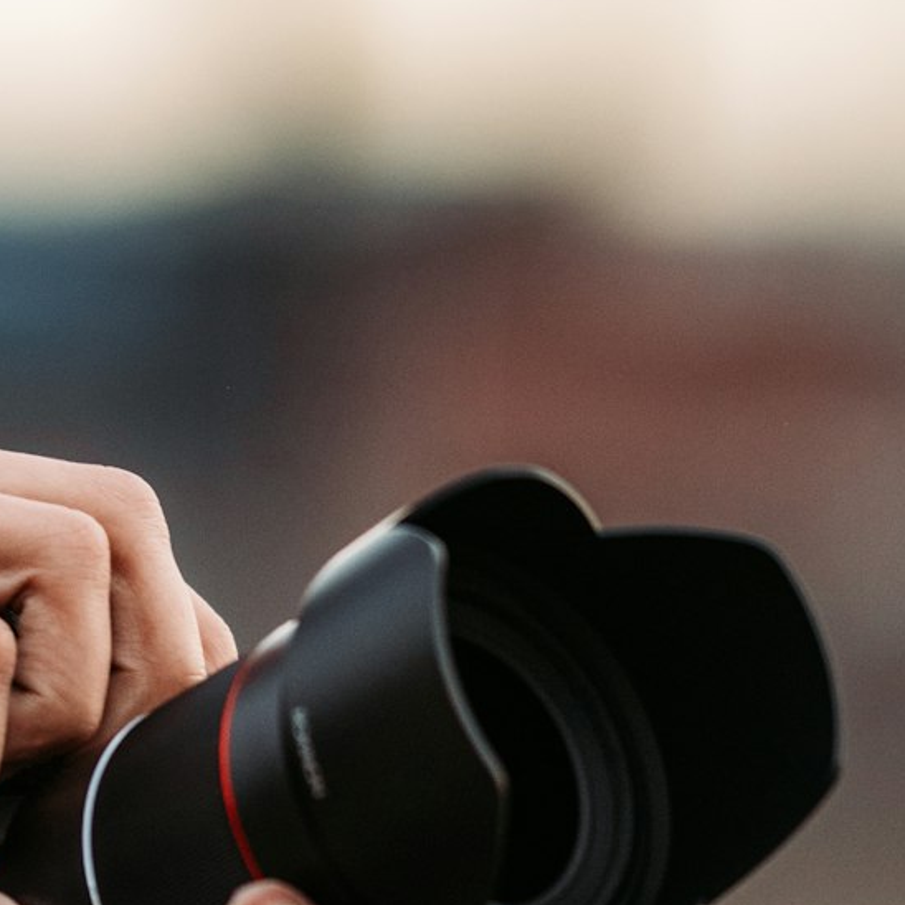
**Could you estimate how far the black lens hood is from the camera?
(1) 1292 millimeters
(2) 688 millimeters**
(2) 688 millimeters

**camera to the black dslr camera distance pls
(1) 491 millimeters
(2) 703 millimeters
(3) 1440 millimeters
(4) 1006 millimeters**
(2) 703 millimeters

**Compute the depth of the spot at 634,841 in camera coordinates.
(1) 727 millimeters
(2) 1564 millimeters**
(1) 727 millimeters

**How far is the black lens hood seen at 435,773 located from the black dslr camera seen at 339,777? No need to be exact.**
20 millimeters.

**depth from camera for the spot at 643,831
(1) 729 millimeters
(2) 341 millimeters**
(1) 729 millimeters

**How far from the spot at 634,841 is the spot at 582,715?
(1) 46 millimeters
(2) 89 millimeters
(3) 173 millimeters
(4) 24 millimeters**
(4) 24 millimeters

